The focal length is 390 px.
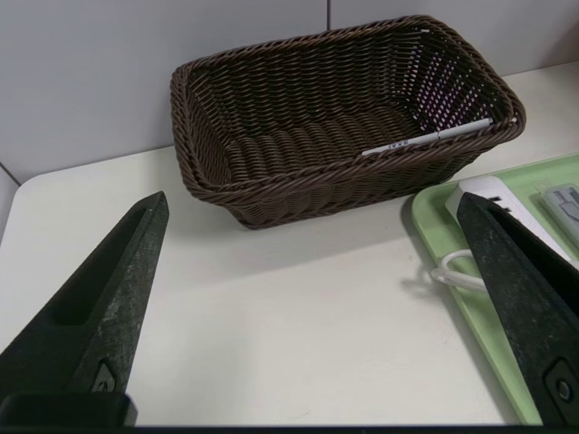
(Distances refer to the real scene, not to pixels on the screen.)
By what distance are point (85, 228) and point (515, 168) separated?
18.11 inches

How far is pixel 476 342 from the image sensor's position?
0.316 metres

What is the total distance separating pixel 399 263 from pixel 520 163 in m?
0.190

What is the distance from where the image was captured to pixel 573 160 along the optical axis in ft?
1.359

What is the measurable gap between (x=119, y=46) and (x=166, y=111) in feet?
0.285

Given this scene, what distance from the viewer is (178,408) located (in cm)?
30.1

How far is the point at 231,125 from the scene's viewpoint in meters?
0.456

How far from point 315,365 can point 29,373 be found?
27.5 centimetres

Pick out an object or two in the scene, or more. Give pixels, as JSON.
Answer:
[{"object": "white pen", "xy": [426, 137]}]

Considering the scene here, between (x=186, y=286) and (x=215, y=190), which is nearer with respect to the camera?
(x=215, y=190)

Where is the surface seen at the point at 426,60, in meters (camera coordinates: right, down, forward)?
(0.151, -0.174, 0.434)

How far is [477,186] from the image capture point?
1.183 feet

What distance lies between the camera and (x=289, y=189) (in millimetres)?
303

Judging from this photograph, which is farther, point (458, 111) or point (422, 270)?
point (458, 111)

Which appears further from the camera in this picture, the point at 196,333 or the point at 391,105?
the point at 391,105

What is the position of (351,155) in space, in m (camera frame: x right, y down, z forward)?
(0.069, -0.068, 0.438)

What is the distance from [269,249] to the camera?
1.252 feet

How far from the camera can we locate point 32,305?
36.4 cm
